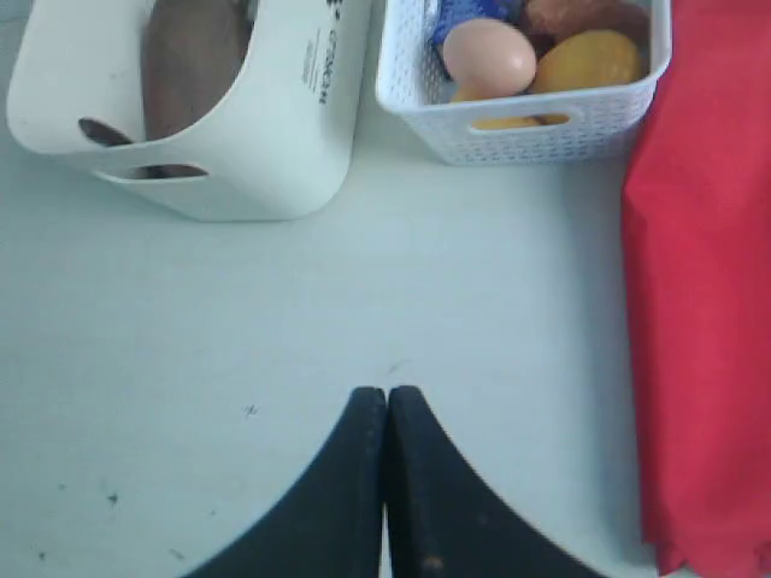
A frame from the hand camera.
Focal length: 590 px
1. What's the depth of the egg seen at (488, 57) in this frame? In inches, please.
About 13.0 inches.
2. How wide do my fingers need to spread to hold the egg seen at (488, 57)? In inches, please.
About 2.1 inches.
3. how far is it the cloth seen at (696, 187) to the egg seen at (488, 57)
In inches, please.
Roughly 5.1 inches.
